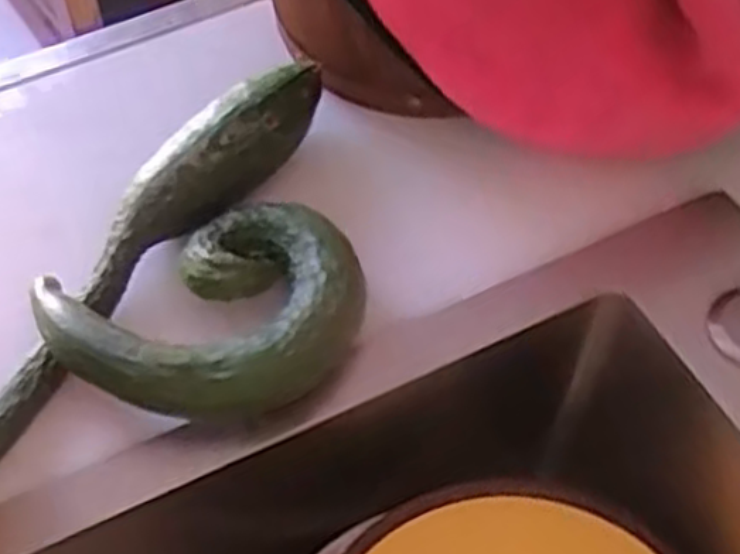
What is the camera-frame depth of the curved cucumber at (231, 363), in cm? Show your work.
Edge pixels: (59, 364), (358, 257)
Real size across the view ≈ 12.2 cm
Apparent size = √((358 − 59)² + (364 − 257)²) = 318 px
Focal length ≈ 990 px
Depth = focal length × real size ÷ apparent size = 990 × 12.2 ÷ 318 = 38.0 cm
